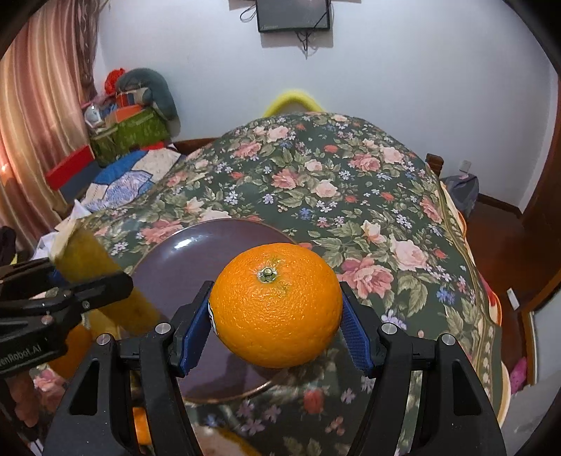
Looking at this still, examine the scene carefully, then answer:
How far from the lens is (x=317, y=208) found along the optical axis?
0.309 meters

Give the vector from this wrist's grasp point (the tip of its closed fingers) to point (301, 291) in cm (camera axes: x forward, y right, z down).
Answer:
(-4.8, 0.9, -1.4)

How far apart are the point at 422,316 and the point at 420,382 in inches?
2.58

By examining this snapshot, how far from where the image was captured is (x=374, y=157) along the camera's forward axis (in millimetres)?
394

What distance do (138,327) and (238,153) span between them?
40.4 centimetres

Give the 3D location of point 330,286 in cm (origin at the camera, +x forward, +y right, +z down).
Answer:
(8.9, 2.4, 2.3)

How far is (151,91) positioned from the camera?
1.098 m

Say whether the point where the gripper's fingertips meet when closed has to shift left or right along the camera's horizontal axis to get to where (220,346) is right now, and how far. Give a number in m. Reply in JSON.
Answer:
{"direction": "left", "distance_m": 0.046}

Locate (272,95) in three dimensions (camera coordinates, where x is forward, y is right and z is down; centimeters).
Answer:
(115.3, -0.9, -84.9)

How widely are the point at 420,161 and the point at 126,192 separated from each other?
0.969 meters

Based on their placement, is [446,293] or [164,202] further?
[164,202]

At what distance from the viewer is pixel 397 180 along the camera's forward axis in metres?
0.343

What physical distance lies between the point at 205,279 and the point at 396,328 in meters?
0.181

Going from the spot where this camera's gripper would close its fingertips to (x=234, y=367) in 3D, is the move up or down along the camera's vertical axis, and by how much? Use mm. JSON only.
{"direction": "down", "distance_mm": 66}

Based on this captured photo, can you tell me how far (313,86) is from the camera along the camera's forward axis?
3.459 feet

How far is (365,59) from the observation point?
0.840 meters

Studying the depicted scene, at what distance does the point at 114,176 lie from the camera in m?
0.731

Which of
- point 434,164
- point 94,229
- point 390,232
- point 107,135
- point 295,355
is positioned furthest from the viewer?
point 107,135

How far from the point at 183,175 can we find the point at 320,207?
1.027 feet

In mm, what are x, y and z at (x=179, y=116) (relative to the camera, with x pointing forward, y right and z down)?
(1364, -718, -880)

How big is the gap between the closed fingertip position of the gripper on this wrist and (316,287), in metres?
0.049

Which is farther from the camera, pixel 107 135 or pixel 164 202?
pixel 107 135

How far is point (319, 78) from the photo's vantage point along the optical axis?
100.6 cm

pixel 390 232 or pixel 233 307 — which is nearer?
pixel 233 307

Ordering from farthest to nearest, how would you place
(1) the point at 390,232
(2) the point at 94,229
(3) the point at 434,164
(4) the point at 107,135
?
(4) the point at 107,135 > (3) the point at 434,164 > (2) the point at 94,229 > (1) the point at 390,232

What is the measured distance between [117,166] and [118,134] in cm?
55.4

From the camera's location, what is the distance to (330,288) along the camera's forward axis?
0.088 metres
